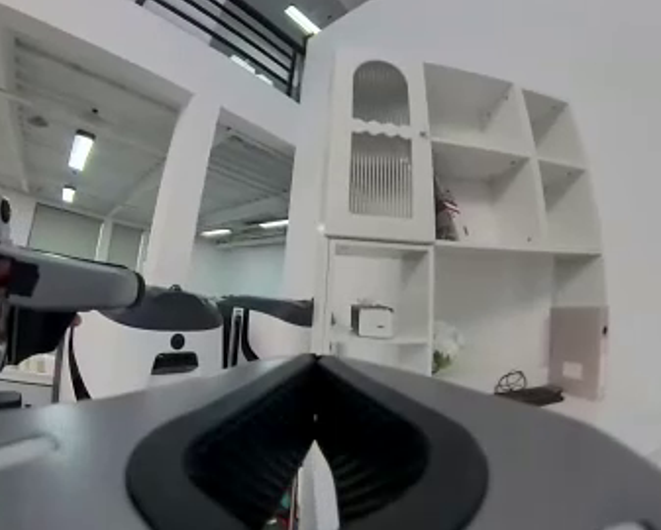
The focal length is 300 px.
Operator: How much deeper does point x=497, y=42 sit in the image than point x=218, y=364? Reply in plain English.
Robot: About 0.20 m.
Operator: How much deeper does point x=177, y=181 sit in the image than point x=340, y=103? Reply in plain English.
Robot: About 0.88 m.
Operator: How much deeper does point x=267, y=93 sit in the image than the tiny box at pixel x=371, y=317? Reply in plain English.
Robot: About 1.43 m.
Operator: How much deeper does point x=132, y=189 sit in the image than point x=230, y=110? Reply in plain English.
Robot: About 2.11 m.
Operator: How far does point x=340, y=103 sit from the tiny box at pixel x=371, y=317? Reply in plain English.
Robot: Around 0.60 m.
